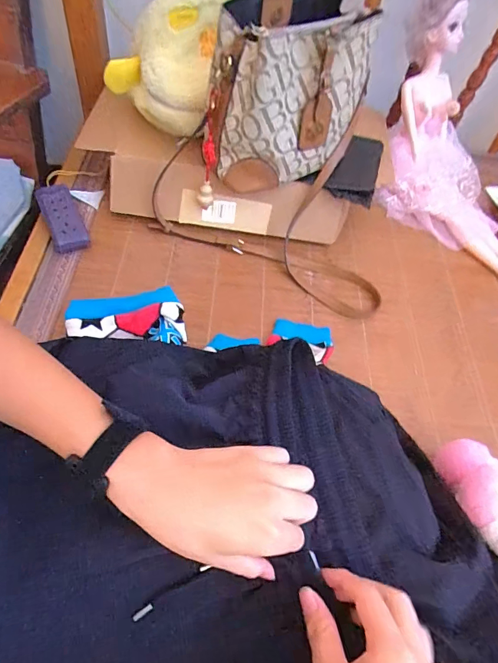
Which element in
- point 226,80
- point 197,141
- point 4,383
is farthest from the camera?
point 197,141

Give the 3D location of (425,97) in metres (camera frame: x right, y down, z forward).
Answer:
(0.288, -0.388, 0.737)

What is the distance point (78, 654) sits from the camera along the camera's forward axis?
30.9 cm

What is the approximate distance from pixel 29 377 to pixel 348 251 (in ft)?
1.74

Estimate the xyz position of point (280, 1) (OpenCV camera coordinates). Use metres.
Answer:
(0.037, -0.422, 0.550)

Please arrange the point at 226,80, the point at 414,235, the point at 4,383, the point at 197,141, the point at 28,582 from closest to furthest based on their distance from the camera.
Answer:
the point at 4,383
the point at 28,582
the point at 226,80
the point at 197,141
the point at 414,235

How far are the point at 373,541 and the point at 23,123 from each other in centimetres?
86.0

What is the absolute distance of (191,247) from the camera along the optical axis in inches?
25.46

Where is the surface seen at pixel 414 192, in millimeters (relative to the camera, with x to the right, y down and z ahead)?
(277, -235, 746)

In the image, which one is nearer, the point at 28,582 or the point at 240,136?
the point at 28,582

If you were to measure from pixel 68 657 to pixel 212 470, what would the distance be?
20.8 cm

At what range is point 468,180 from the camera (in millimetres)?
789

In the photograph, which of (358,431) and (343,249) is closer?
(358,431)

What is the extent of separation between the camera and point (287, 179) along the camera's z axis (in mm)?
601

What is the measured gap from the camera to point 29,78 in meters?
0.69

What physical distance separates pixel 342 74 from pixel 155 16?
276mm

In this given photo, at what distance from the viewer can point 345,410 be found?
14.50 inches

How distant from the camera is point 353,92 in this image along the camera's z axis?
56.9 centimetres

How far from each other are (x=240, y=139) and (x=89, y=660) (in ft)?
1.92

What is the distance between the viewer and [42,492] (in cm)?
35.1

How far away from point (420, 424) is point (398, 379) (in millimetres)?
63

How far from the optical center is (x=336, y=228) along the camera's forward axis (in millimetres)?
668
